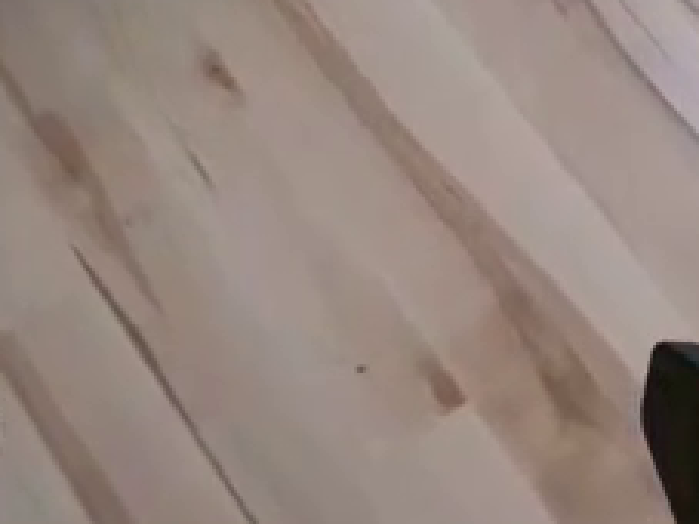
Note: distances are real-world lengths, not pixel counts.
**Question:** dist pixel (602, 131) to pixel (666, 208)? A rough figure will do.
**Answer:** 39 mm

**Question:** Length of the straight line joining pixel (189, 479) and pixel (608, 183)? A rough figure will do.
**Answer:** 195 mm

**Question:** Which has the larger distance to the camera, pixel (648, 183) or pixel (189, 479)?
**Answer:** Pixel (648, 183)

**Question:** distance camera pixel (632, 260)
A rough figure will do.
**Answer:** 392 mm

